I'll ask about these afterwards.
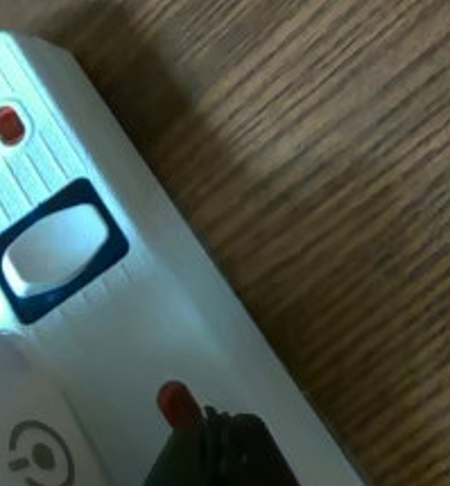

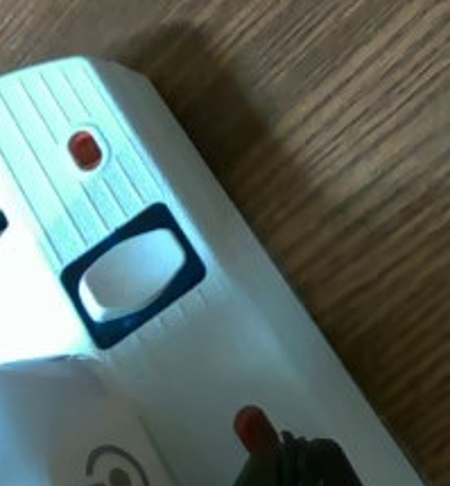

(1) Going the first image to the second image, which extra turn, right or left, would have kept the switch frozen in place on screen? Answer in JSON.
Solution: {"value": "right"}
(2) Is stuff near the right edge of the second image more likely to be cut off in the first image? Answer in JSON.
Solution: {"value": "no"}
